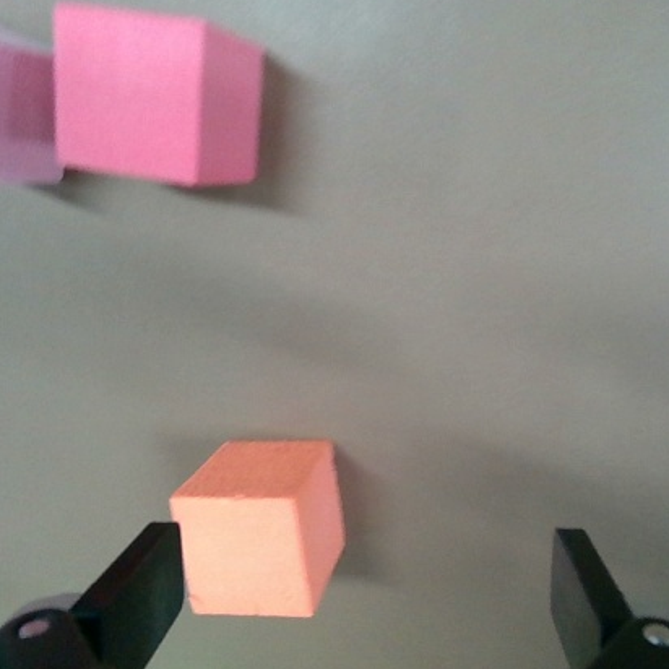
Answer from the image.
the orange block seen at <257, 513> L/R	Left
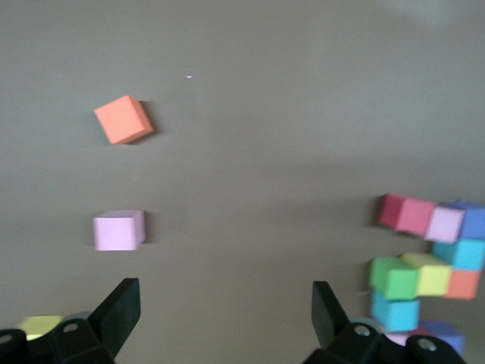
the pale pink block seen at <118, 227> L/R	Left
